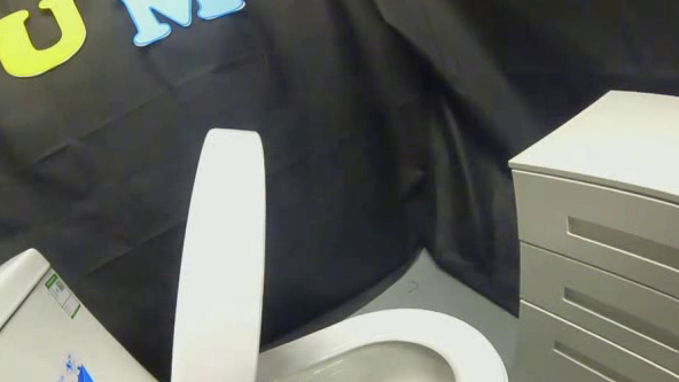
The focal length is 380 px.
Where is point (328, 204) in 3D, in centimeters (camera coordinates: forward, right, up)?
(116.8, -3.3, -4.8)

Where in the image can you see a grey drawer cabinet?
(624, 275)

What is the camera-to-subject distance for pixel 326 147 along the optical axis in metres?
1.16

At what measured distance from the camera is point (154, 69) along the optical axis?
0.93 metres

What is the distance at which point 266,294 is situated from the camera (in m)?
1.09

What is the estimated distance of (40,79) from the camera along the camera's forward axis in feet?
2.53

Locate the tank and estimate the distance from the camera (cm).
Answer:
(10,377), 19.8 cm

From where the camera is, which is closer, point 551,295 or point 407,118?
point 551,295

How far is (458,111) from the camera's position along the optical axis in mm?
1053

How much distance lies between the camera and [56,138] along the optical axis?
0.80 meters

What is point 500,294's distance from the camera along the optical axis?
100.0cm

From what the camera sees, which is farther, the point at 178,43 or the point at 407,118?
the point at 407,118

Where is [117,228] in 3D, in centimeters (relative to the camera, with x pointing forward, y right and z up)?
(88.8, -59.9, -10.4)

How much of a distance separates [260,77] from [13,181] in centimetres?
79.7

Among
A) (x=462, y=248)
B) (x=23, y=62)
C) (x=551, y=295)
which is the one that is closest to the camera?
(x=551, y=295)

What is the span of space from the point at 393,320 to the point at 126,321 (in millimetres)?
854

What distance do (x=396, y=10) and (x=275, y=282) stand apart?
1044mm

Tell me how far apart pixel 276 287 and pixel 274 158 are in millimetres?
447

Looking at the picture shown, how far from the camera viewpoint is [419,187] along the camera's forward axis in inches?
52.13
